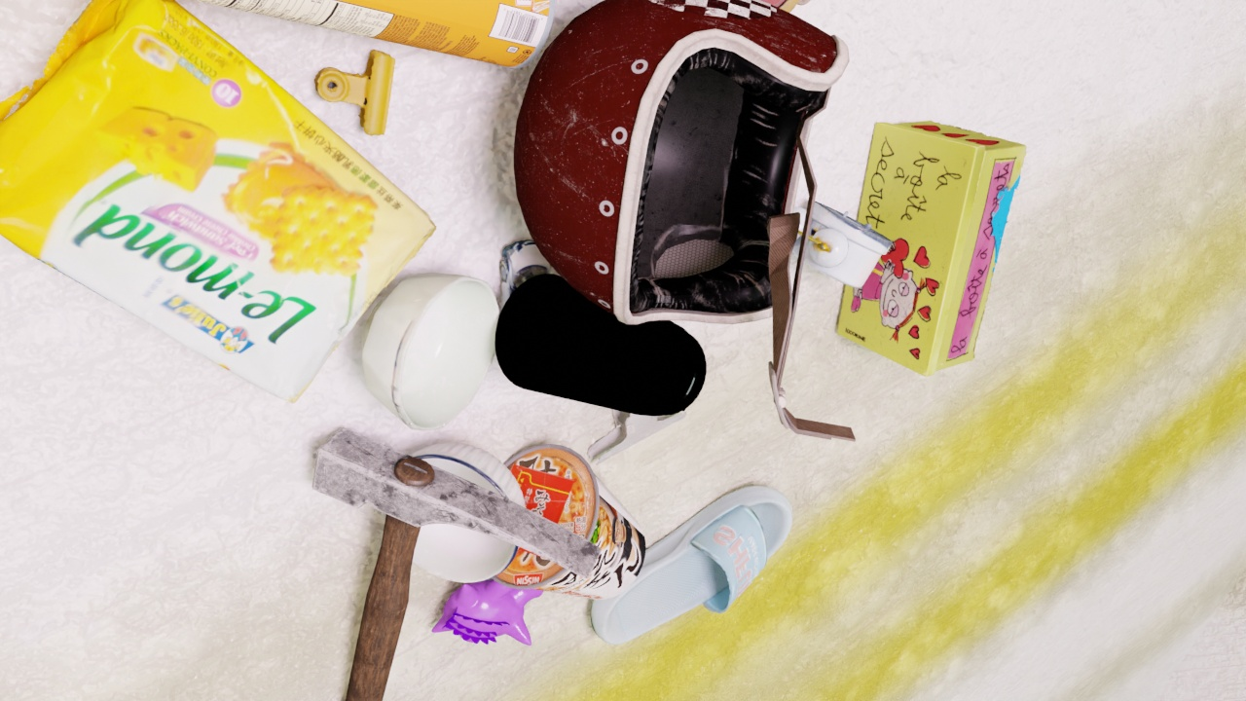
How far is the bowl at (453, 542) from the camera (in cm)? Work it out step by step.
Edges: (465, 443), (465, 583)
Actual span across the view ≈ 11.3 cm
Span in pixels = 583 − 443 = 140 px
Focal length ≈ 890 px
Depth = focal length × actual span / span in pixels = 890 × 11.3 / 140 = 71.8 cm
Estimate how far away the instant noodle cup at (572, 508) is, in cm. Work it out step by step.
Edges: (569, 448), (569, 594)
Actual span across the view ≈ 12.8 cm
Span in pixels = 594 − 448 = 146 px
Depth = focal length × actual span / span in pixels = 890 × 12.8 / 146 = 78.0 cm
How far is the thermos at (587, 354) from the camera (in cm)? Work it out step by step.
Edges: (499, 313), (698, 395)
Actual span across the view ≈ 17.4 cm
Span in pixels = √((698 − 499)² + (395 − 313)²) = 215 px
Depth = focal length × actual span / span in pixels = 890 × 17.4 / 215 = 72.0 cm
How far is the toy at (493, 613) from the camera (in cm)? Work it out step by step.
Edges: (434, 625), (530, 644)
Actual span across the view ≈ 8.8 cm
Span in pixels = √((530 − 434)² + (644 − 625)²) = 98 px
Depth = focal length × actual span / span in pixels = 890 × 8.8 / 98 = 79.9 cm
